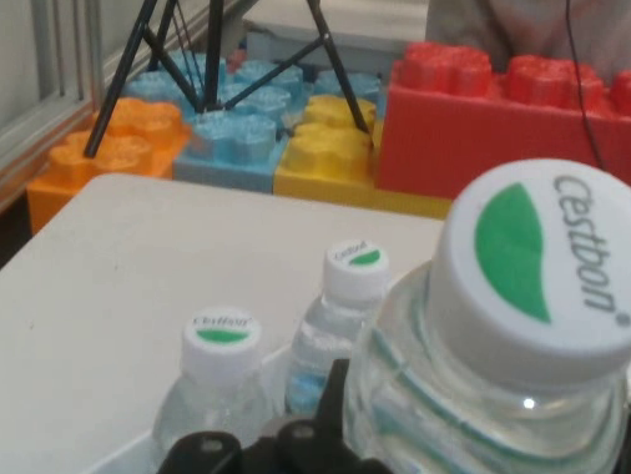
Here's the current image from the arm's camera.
the surface at <610, 10> camera distance: 1074 mm
lens-to-surface at <252, 159> distance: 1129 mm
far object the surface at <231, 45> vs the surface at <141, 155>: the surface at <231, 45>
direct distance the surface at <403, 160>–the surface at <141, 155>: 365 mm
the surface at <403, 160> distance from lens: 1078 mm
d(the surface at <231, 45>, the surface at <4, 237>): 1071 mm
